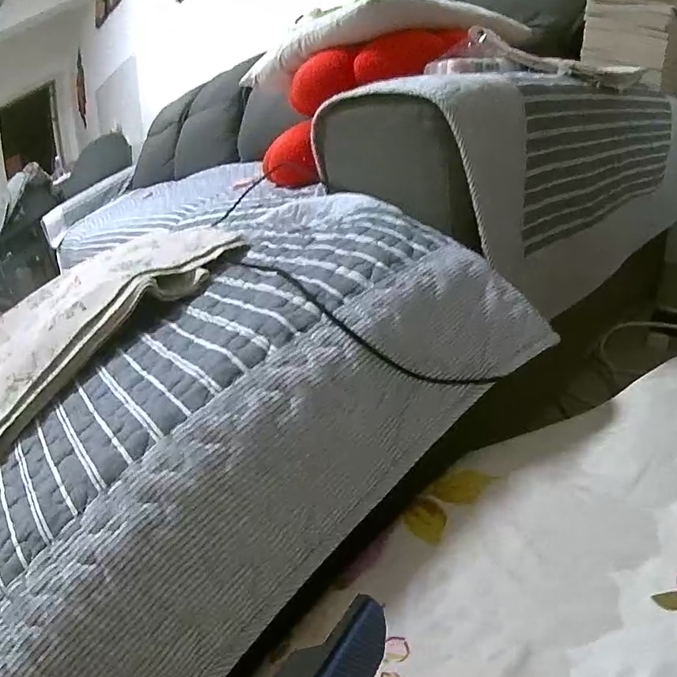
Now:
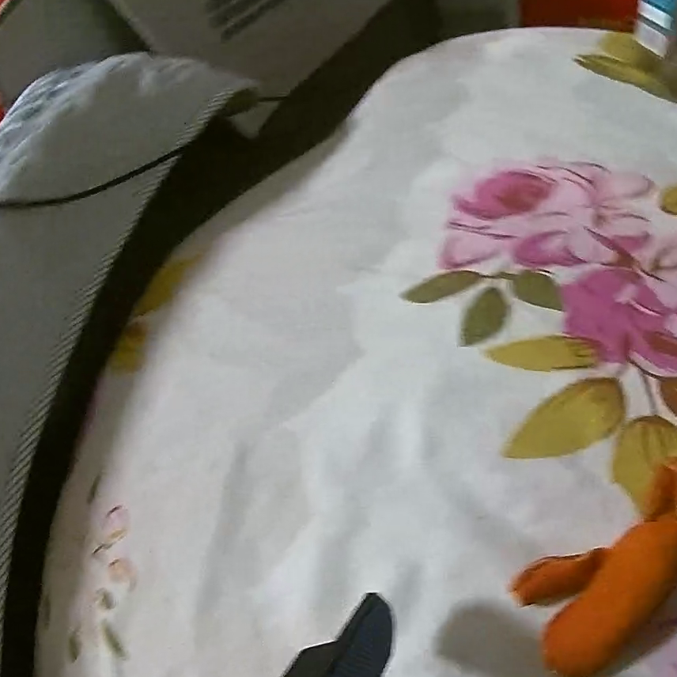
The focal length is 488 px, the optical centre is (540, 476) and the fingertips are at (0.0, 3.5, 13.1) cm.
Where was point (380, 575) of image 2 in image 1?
out of view
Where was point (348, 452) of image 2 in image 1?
out of view
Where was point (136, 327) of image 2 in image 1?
[433, 506]
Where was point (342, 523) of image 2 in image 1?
out of view
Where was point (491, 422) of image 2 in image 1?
out of view
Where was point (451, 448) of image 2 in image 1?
out of view
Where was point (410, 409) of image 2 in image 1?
[643, 674]
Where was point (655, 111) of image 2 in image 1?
out of view
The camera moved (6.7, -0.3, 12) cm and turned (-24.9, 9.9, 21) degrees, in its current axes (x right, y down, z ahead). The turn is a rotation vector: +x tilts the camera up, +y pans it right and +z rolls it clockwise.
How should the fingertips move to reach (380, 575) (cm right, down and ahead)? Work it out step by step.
Same point in image 1: out of view, so can't triangulate
Depth: about 13.7 cm
Right of the camera: about -4.8 cm
Down from the camera: about 2.9 cm
Offset = (right, down, depth) - fingertips = (-4.8, 2.9, 13.7) - (0.0, 3.5, 13.1) = (-4.8, -0.6, 0.6) cm
Between the fingers? maybe
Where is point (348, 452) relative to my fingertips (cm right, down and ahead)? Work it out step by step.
Same point in image 1: out of view, so can't triangulate
Depth: about 14.9 cm
Right of the camera: about -6.2 cm
Down from the camera: about -0.8 cm
Offset = (right, down, depth) - fingertips = (-6.2, -0.8, 14.9) - (0.0, 3.5, 13.1) = (-6.2, -4.3, 1.8) cm
Between the fingers? no
